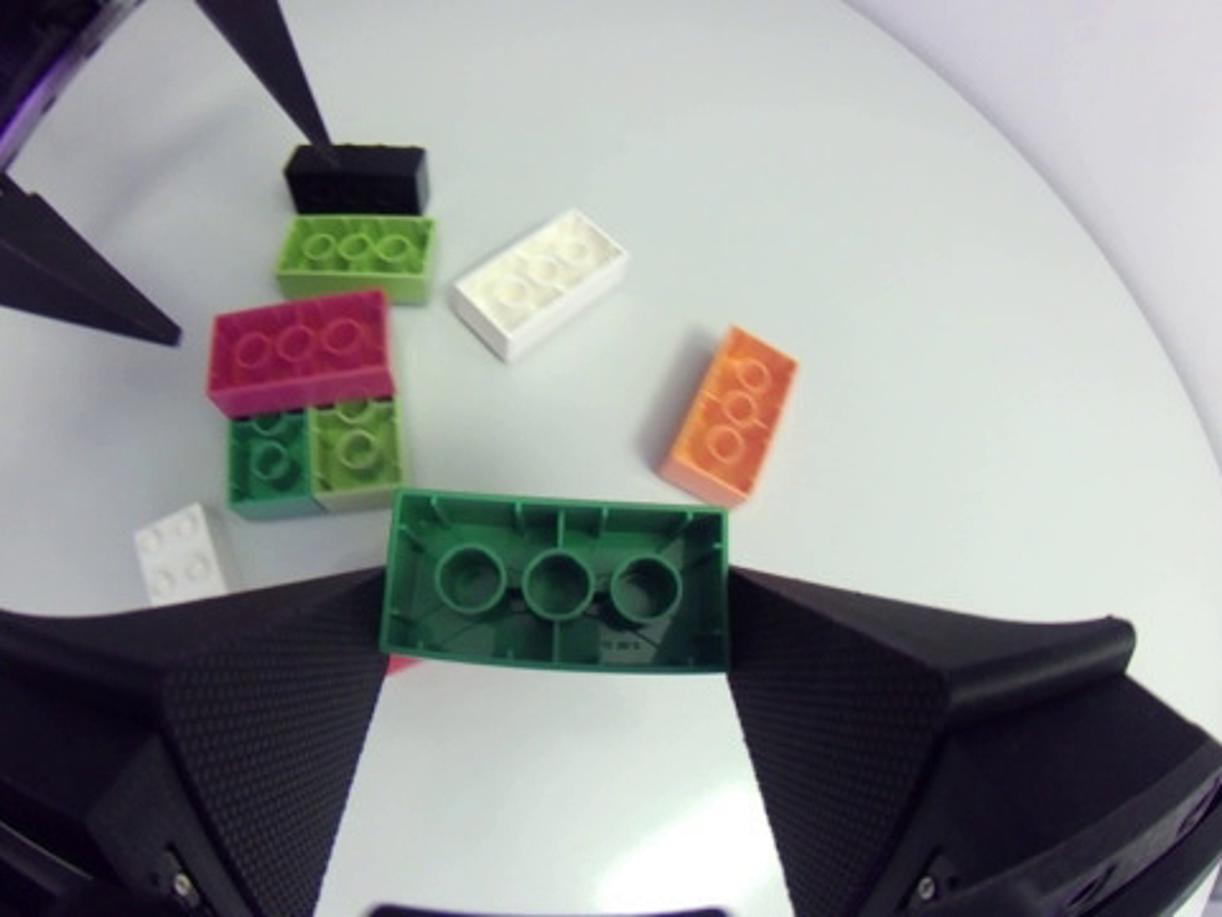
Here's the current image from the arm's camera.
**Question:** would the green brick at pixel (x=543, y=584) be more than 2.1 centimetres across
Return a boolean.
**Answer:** True

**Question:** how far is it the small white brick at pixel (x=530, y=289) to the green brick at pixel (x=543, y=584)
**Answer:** 13.5 centimetres

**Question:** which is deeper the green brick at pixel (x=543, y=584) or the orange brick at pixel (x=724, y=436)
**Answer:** The orange brick

